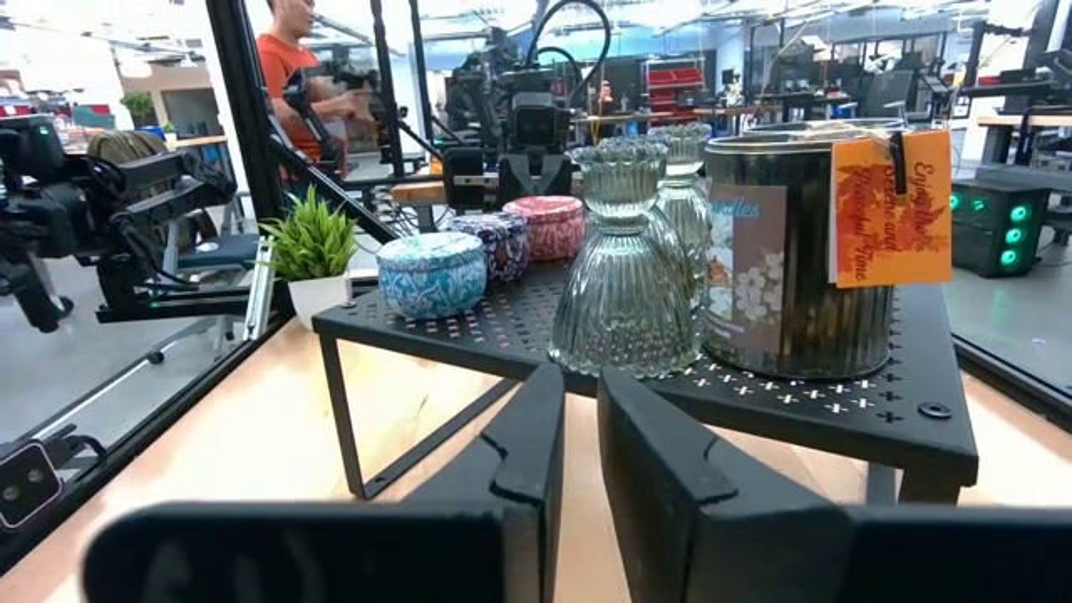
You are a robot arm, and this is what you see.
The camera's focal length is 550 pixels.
What is the depth value of the orange tag at <891, 228>?
A) 110 mm
B) 181 mm
C) 67 mm
-> B
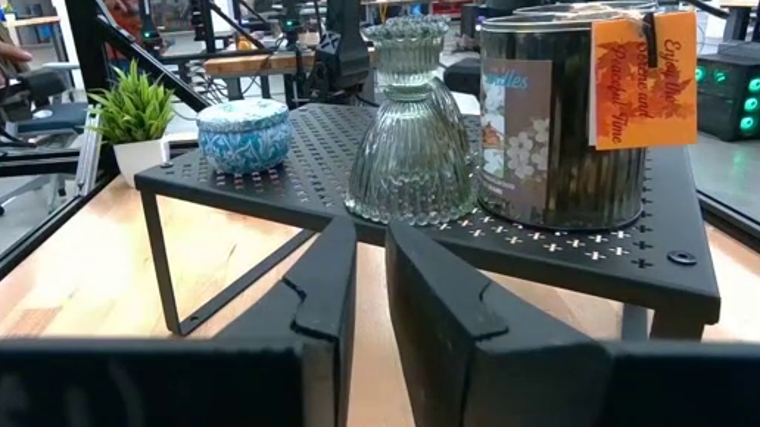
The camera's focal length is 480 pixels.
What is the depth value of the orange tag at <644, 105>?
A) 182 mm
B) 94 mm
C) 48 mm
D) 25 mm
-> A
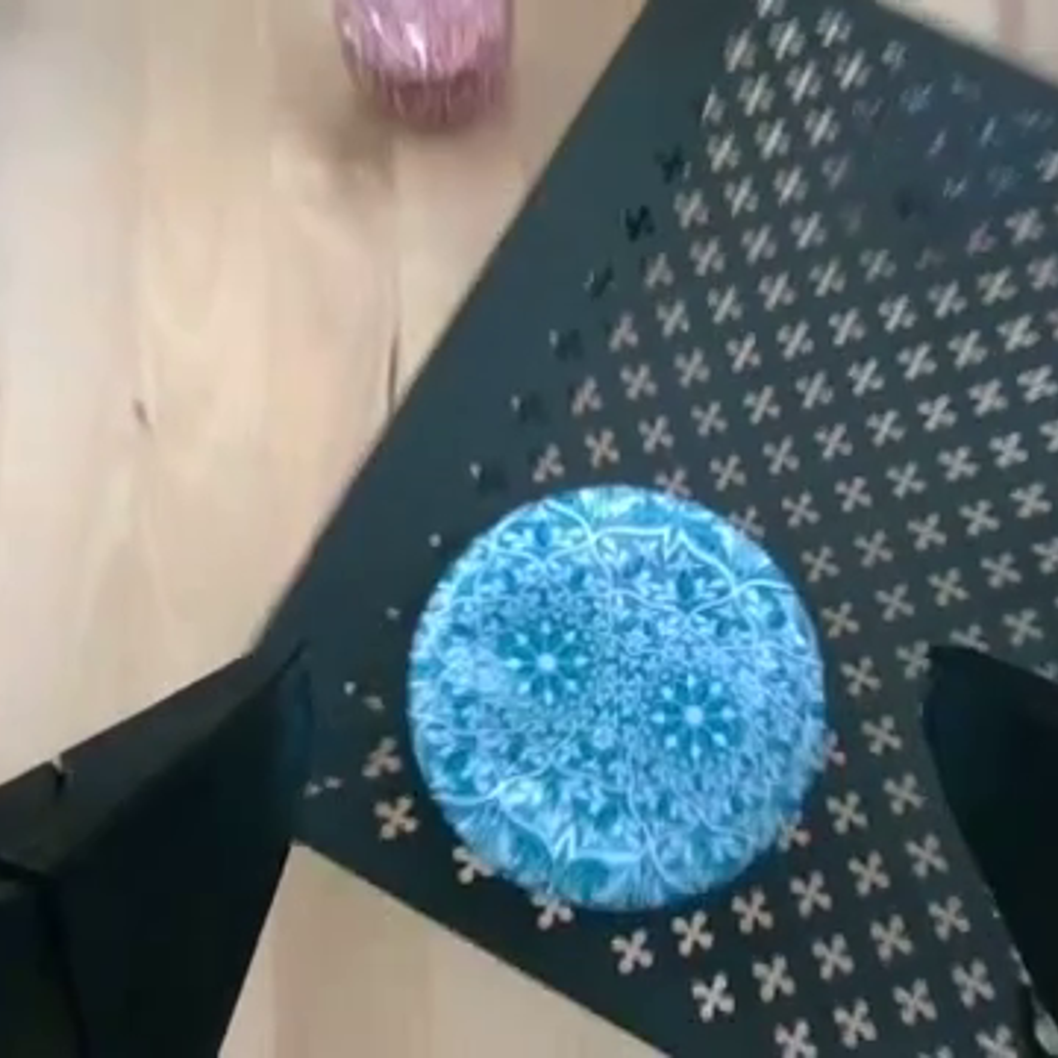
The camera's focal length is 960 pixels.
What is the depth value of the round blue patterned candle holder at <615, 656>?
A) 141 mm
B) 279 mm
-> A
